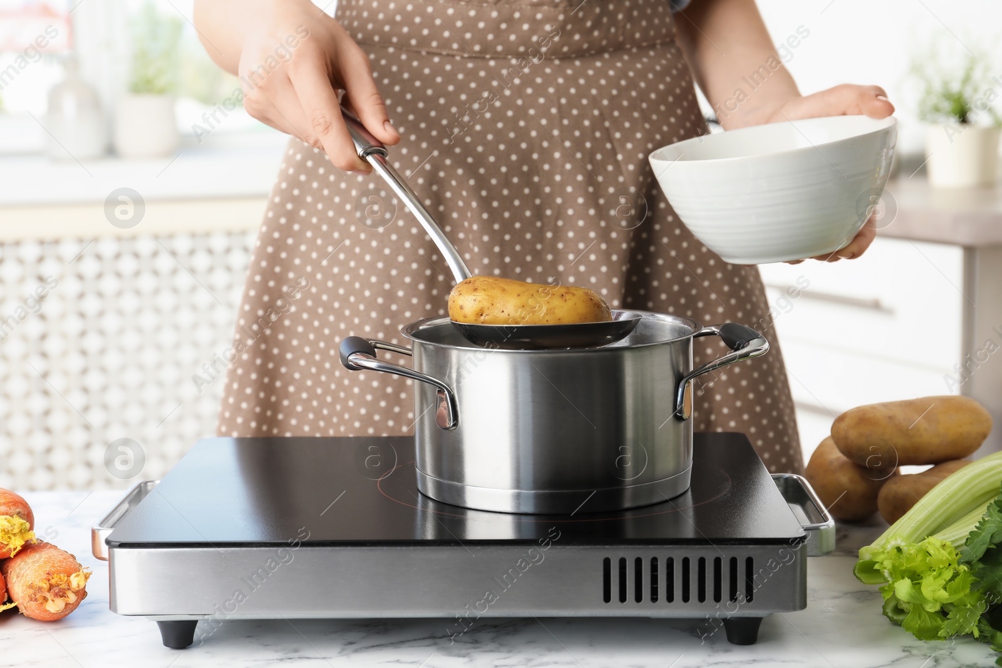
What depth would a depth sensor at the camera report for the stainless steel saucepan at (556, 416)? Roughly is fine. Don't use digits. Ninety-seven centimetres
If you measured from the camera, how much farther would pixel (448, 181) be than the black glass cooktop at (399, 513)? Roughly is fine. Don't use digits. Forty-one centimetres
Report the depth value at pixel (518, 123). Roughly is fine. Don't use digits. One hundred forty-one centimetres
Find the distance between the raw potato at (523, 302) and the camera. Roughly is fine. Don't use digits. One hundred five centimetres
Can you tell me which is farther away, the induction hotplate or pixel (480, 129)? Pixel (480, 129)
What's the z-distance of the white ceramic bowl from the camera? Roughly is fine. Don't use digits. One hundred five centimetres
is the camera less than 220 centimetres away from pixel (525, 12)
(yes/no) Yes
Distance between pixel (518, 123) and the white ceramic bowl at (779, 184) please
Roughly is fine. Don't use digits. Forty-one centimetres
